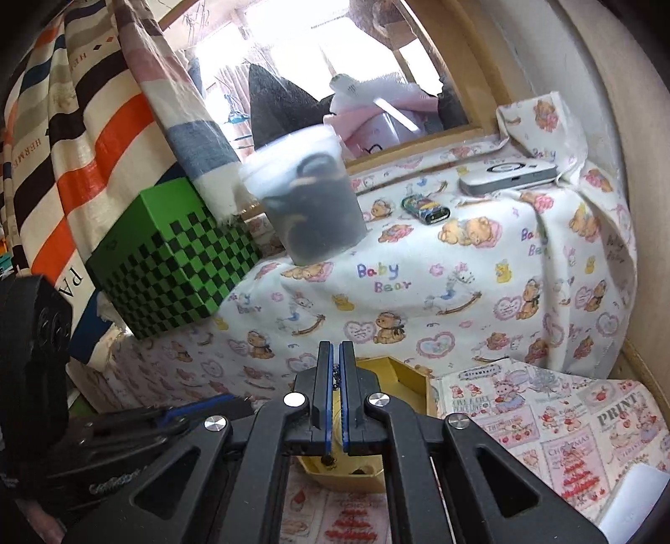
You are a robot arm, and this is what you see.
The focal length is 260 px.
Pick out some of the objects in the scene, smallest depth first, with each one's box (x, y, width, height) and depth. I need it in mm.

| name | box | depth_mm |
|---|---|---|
| white plastic device | [460, 159, 98, 37] | 163 |
| yellow octagonal box | [298, 357, 139, 136] | 173 |
| translucent plastic container | [240, 125, 127, 141] | 185 |
| colorful lighter | [402, 194, 48, 31] | 187 |
| green checkered box | [86, 178, 174, 161] | 195 |
| translucent plastic container | [345, 110, 82, 47] | 315 |

